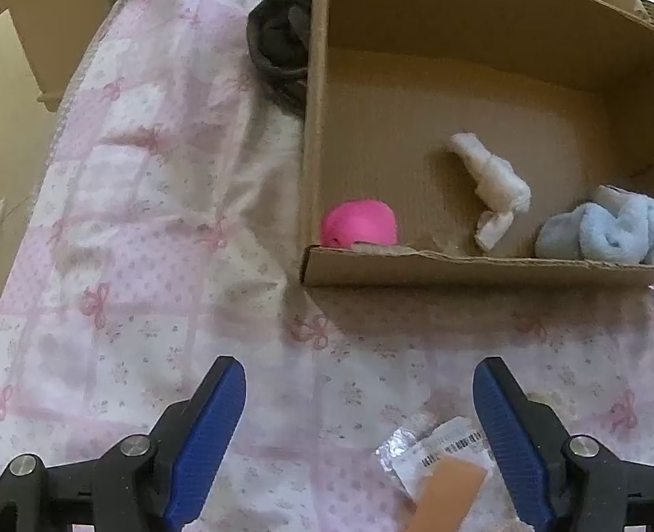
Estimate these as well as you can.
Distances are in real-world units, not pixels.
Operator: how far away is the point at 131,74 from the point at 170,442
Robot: 328 millimeters.
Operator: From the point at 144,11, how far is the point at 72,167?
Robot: 180 millimeters.
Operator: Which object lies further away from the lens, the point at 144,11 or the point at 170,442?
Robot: The point at 144,11.
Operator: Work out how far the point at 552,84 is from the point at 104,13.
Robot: 767 millimeters.
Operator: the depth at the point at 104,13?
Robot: 604 millimeters.
